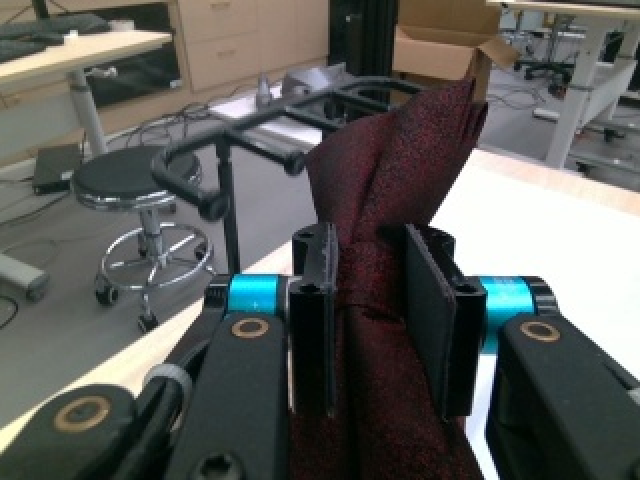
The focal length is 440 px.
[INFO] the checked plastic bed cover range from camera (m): not in view
[INFO] the dark red woven fabric necktie near (395,201) to the spot at pixel (289,23) straight line (m): 3.30
